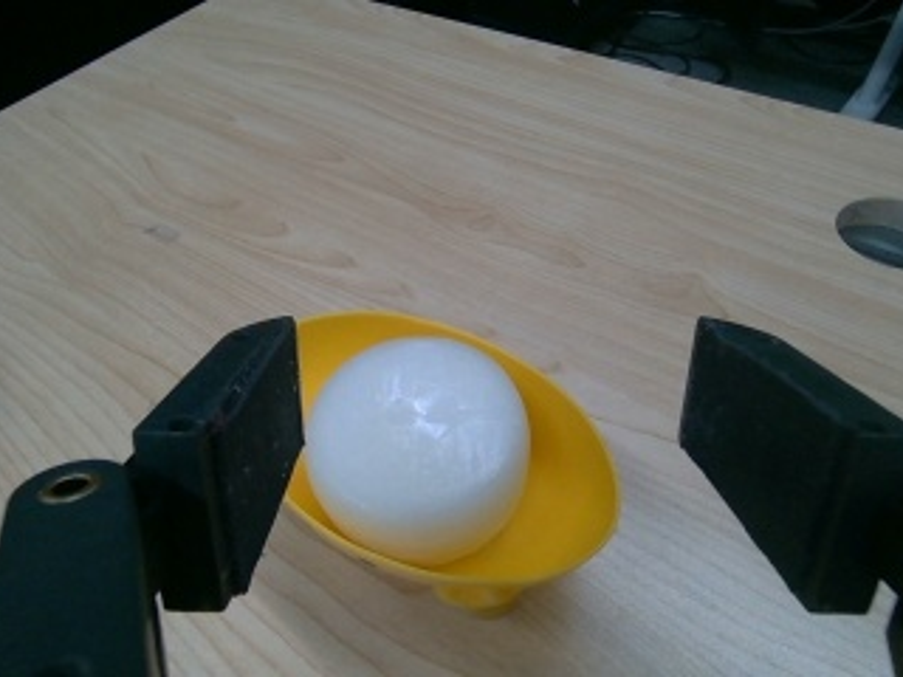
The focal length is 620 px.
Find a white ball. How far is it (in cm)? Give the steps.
Location: (419, 430)
Edge pixels: (417, 339), (417, 562)
Size in pixels = 562 − 339 = 223 px
True size ≈ 6.5 cm
Depth = focal length × true size / size in pixels = 620 × 6.5 / 223 = 18.1 cm
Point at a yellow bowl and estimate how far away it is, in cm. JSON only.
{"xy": [557, 531], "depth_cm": 17.4}
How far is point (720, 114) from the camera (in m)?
0.355
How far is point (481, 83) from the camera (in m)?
0.402
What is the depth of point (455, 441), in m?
0.167
